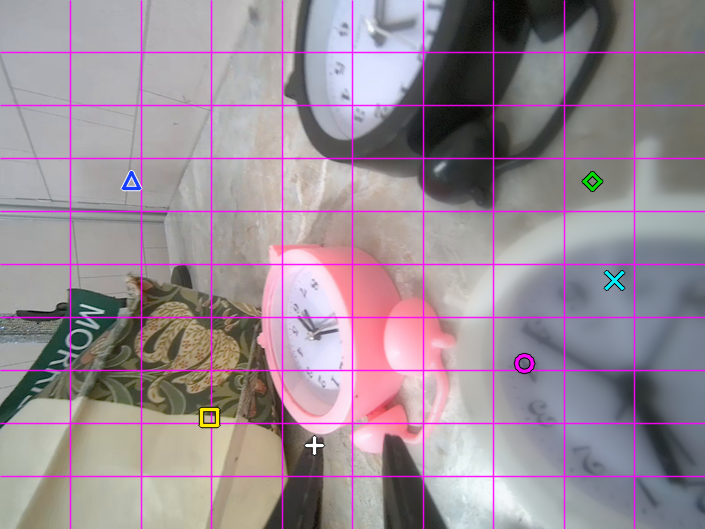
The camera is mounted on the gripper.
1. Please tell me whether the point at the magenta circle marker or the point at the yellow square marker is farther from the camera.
The point at the yellow square marker.
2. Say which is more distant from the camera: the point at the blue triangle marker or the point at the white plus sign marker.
The point at the blue triangle marker.
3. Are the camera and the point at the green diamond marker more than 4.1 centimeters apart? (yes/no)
Yes.
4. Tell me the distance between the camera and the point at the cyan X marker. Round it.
About 7 centimeters.
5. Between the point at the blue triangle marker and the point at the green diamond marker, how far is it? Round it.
About 75 centimeters.
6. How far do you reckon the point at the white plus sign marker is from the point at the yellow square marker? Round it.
About 17 centimeters.
